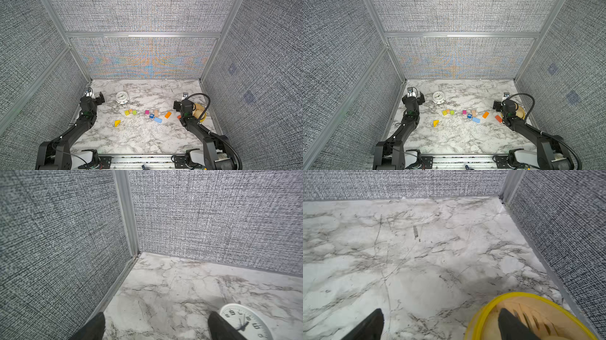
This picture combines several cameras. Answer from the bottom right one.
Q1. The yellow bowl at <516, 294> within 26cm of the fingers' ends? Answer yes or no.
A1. yes

